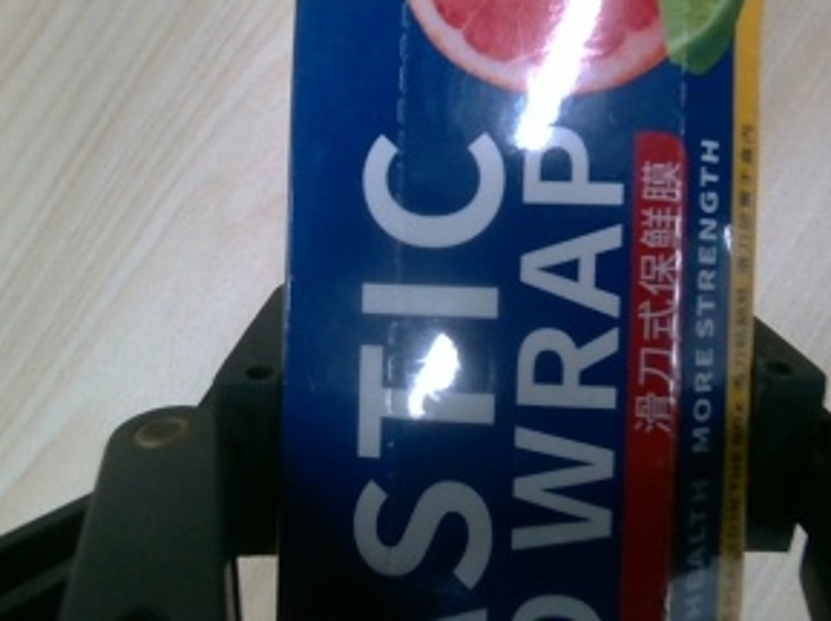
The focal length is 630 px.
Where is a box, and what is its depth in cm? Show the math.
Position in the image: (519, 343)
Edge pixels: (289, 270), (752, 282)
Apparent span = √((752 − 289)² + (282 − 270)²) = 463 px
Actual span ≈ 4.4 cm
Distance from the camera = focal length × actual span / apparent span = 630 × 4.4 / 463 = 6.0 cm
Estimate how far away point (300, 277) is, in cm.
6.1
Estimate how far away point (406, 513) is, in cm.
6.2
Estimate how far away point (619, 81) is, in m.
0.057
